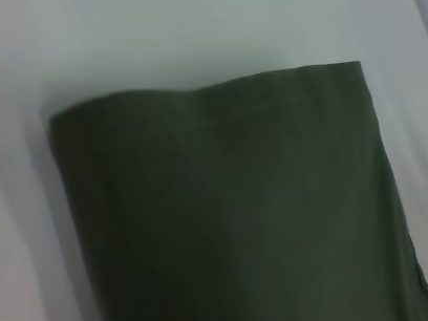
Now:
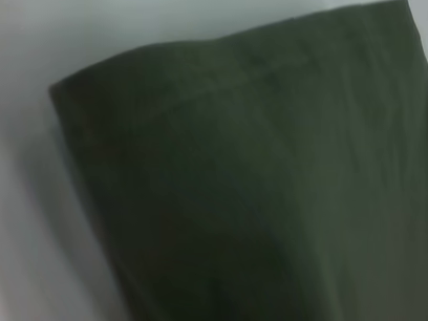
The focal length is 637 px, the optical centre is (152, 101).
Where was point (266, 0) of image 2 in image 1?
[246, 57]
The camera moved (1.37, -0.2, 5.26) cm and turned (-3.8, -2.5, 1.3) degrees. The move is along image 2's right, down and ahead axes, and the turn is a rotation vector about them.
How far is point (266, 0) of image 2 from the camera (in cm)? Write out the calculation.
Match in image 1: (246, 57)
Lens distortion: small
Without the rotation = (246, 57) rotated by (3.8, 2.5, -1.3) degrees = (274, 11)
Parallax in y = 11 - 0 = 11 px
Pixels from centre = 11 - 101 = -90 px
Depth = (focal length * move down - pixels from centre * move ahead) / parallax = (637 * (-0.2) - (-90) * 5.26) / 11 = (-127.4 - (-473.4)) / 11 = 346 / 11 = 31.5 cm
